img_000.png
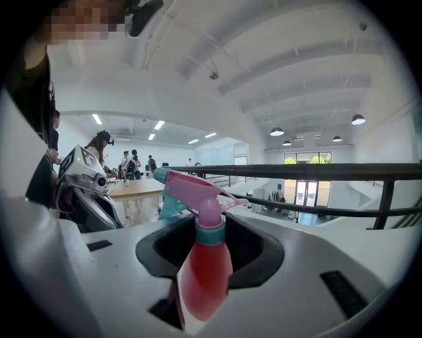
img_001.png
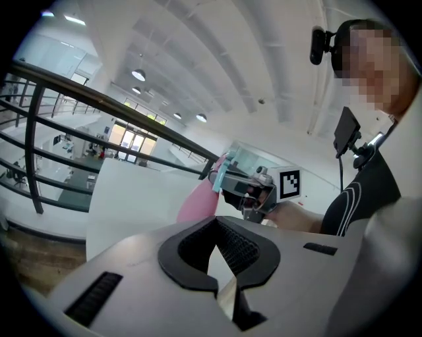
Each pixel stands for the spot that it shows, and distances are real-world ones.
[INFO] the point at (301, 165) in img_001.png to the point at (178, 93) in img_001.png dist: 23 ft
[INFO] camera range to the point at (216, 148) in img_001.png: 18 ft
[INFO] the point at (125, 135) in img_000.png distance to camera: 18 ft
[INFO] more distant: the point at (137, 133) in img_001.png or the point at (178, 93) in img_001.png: the point at (137, 133) in img_001.png
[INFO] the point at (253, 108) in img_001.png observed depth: 13 ft
